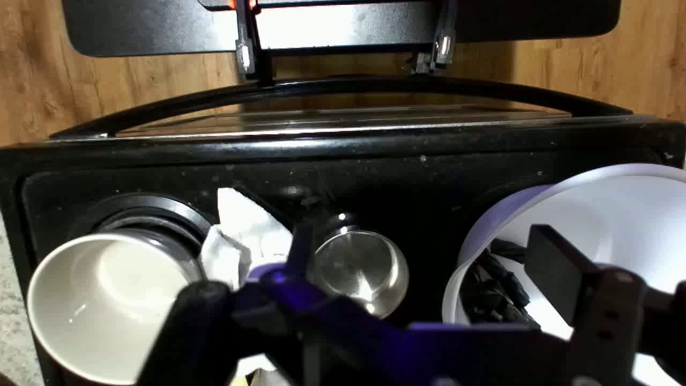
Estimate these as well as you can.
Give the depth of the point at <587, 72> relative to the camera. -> ~49.6 inches
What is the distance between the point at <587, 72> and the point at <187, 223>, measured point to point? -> ~52.3 inches
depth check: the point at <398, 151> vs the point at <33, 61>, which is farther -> the point at <33, 61>
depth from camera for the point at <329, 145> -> ~16.1 inches
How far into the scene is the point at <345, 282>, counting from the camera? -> ~18.2 inches
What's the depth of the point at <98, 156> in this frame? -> ~16.1 inches
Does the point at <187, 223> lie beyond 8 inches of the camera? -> yes
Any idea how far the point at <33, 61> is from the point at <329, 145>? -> ~51.1 inches
